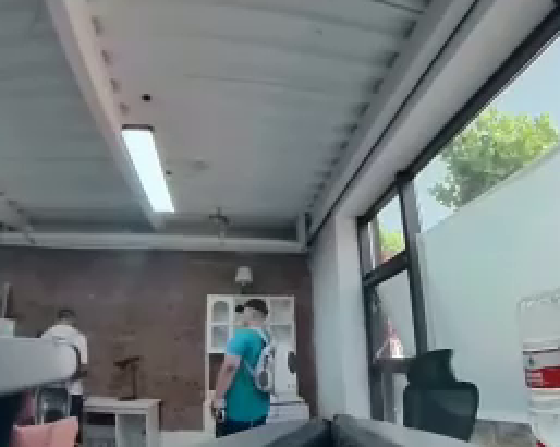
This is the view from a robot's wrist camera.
The point at (x=103, y=356) appears at a camera distance of 398 cm.
Relative to the camera, the point at (x=103, y=306) sits at a depth of 422 cm.
In this image, the depth of the point at (x=225, y=64) is roughly 224 cm.
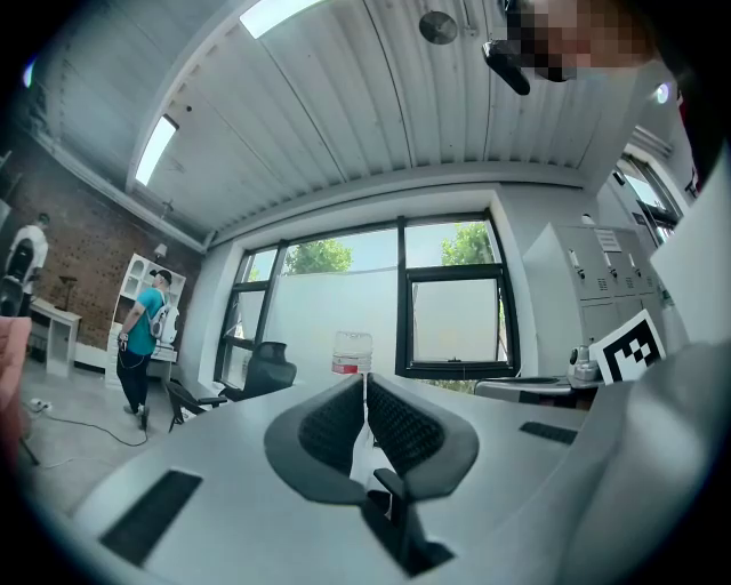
The point at (x=439, y=273) appears at a camera distance of 165 cm.
Relative to the camera, the point at (x=417, y=174) sits at a depth of 162 cm.
In this image, the depth of the point at (x=226, y=310) is roughly 267 cm.
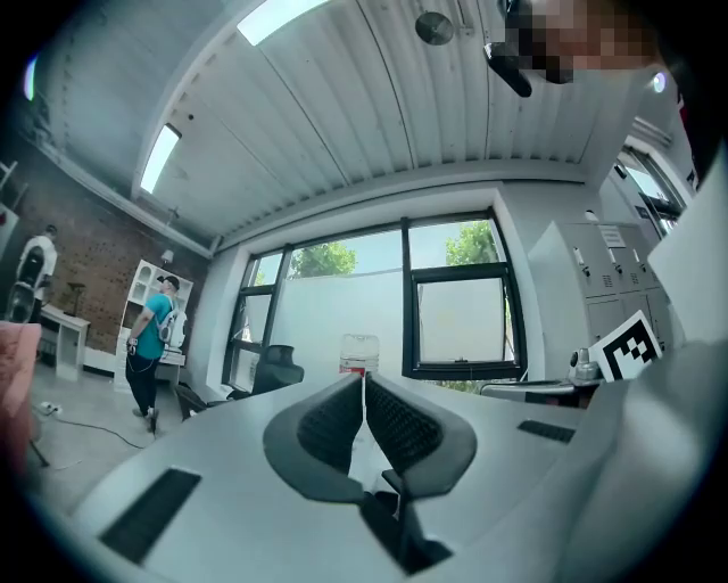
The point at (x=283, y=260) appears at a camera distance of 256 cm.
Relative to the camera, the point at (x=378, y=213) sits at a depth of 197 cm.
In this image, the depth of the point at (x=498, y=233) is roughly 149 cm.
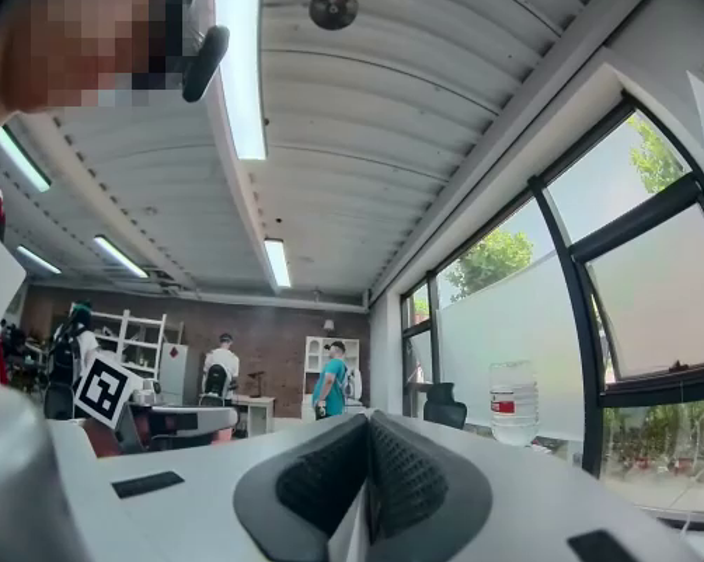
The point at (x=550, y=390) appears at a camera distance of 105 cm.
Relative to the camera, the point at (x=366, y=181) sits at a depth of 213 cm.
In this image, the depth of the point at (x=421, y=205) is roughly 238 cm.
